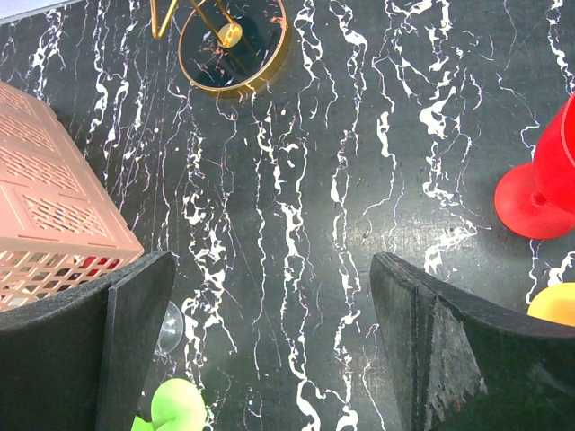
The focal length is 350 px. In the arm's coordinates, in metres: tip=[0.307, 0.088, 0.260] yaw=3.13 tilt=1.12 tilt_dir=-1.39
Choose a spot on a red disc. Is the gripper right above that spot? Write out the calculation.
Red disc: at (522, 206)
Spot straight below the gripper: (356, 277)
Gap right in the image ≈ 0.160 m
Gap up in the image ≈ 0.064 m
Image right, in the arm's axes = (cos(yaw), sin(yaw)) = (cos(3.13), sin(3.13)) = (-1.000, 0.012)
Image up, in the arm's axes = (-sin(yaw), cos(yaw)) = (-0.012, -1.000)
Move = gap right × image right + gap up × image up = 0.160 × (-1.000, 0.012) + 0.064 × (-0.012, -1.000) = (-0.161, -0.062) m
Target = tip + move = (0.307, 0.088) + (-0.161, -0.062) = (0.146, 0.026) m
Distance to move = √((-0.161)² + (-0.062)²) = 0.173 m
Lined up (within 0.02 m)? 0.173 ≥ 0.02, so no
